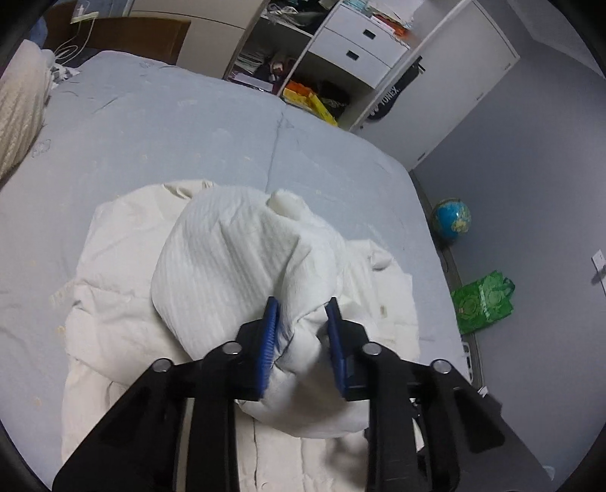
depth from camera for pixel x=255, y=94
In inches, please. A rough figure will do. It's about 28 inches away.
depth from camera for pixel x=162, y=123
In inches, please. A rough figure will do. It's about 17 inches away.
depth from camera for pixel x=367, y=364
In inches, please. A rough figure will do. It's about 3 inches away.
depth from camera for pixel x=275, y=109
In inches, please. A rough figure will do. It's about 28 inches away.
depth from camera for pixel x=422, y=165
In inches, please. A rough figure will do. It's about 82 inches away.
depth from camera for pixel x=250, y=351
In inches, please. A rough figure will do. It's about 3 inches away.
